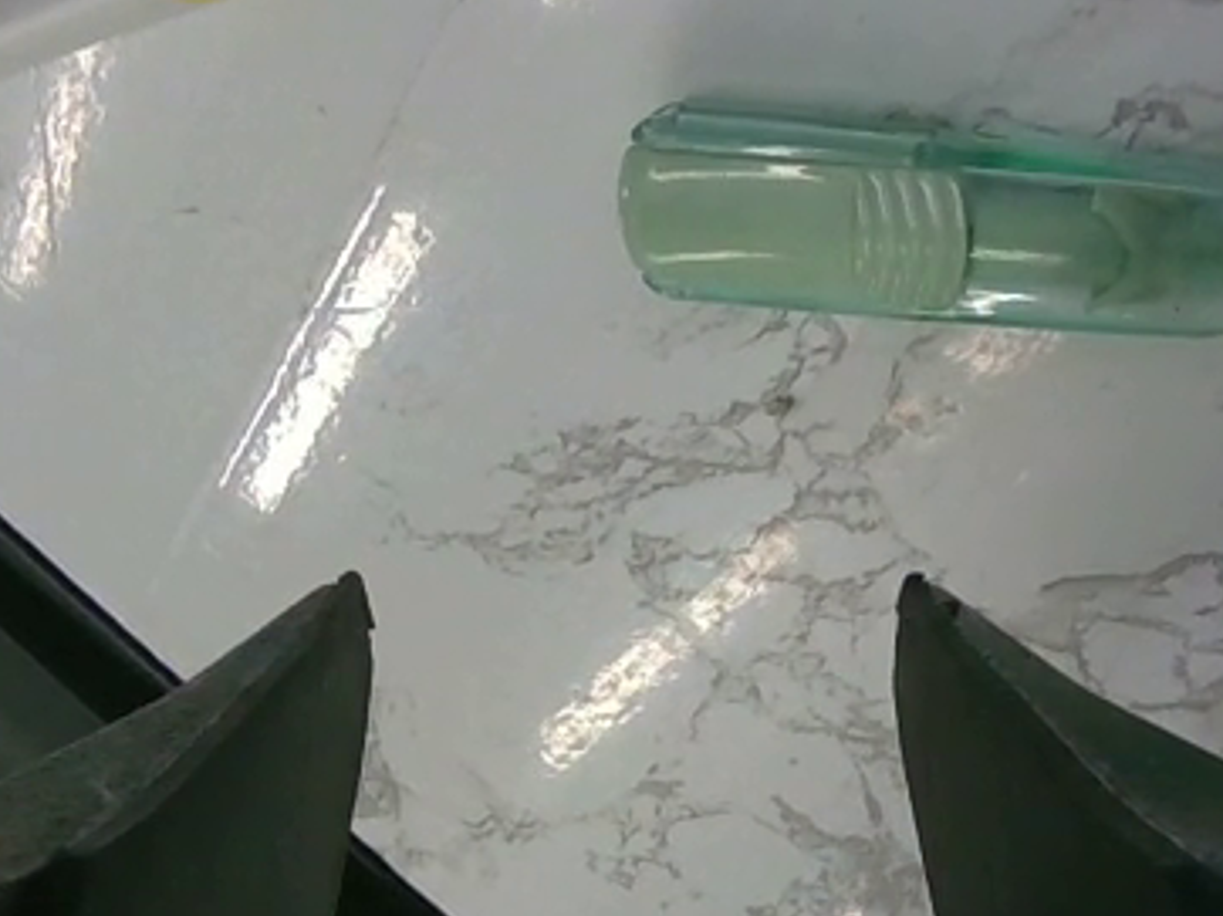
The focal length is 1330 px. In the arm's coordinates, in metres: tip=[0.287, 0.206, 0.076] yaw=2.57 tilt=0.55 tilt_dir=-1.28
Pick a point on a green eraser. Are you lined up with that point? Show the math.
Green eraser: pixel (937, 221)
Going straight down, the gripper lands at: (812, 373)
Error right in the picture ≈ 0.019 m
Error up in the picture ≈ 0.033 m
Picture right, in the arm's axes = (cos(yaw), sin(yaw)) = (cos(2.57), sin(2.57)) = (-0.841, 0.541)
Picture up, in the arm's axes = (-sin(yaw), cos(yaw)) = (-0.541, -0.841)
Move = error right × picture right + error up × picture up = 0.019 × (-0.841, 0.541) + 0.033 × (-0.541, -0.841) = (-0.034, -0.017) m
New position = tip + move = (0.287, 0.206) + (-0.034, -0.017) = (0.253, 0.189) m
Distance to move = √((-0.034)² + (-0.017)²) = 0.038 m
Lined up (within 0.02 m)? 0.038 ≥ 0.02, so no
